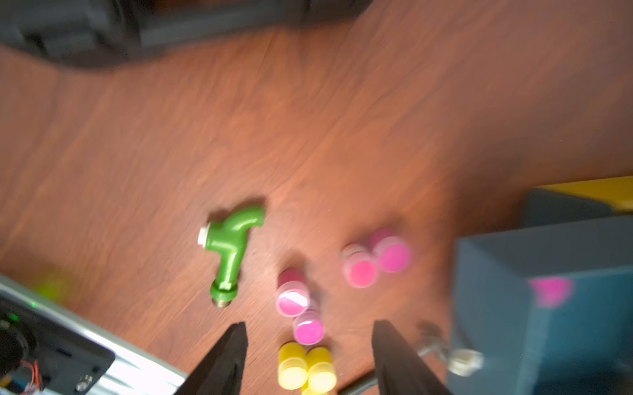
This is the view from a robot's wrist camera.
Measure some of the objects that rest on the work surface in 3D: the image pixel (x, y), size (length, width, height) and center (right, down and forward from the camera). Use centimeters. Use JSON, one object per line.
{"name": "green pipe fitting", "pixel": [228, 238], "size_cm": [10.3, 4.9, 2.5], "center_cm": [-9.1, 4.9, 22.0]}
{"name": "pink cylinder", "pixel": [392, 254], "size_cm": [3.5, 3.1, 3.4], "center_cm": [7.6, 5.0, 23.9]}
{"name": "pink cylinder", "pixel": [360, 270], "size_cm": [3.4, 3.2, 3.4], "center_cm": [4.3, 6.6, 23.9]}
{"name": "pink cylinder", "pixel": [293, 298], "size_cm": [3.2, 3.1, 3.5], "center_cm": [-2.6, 9.3, 23.7]}

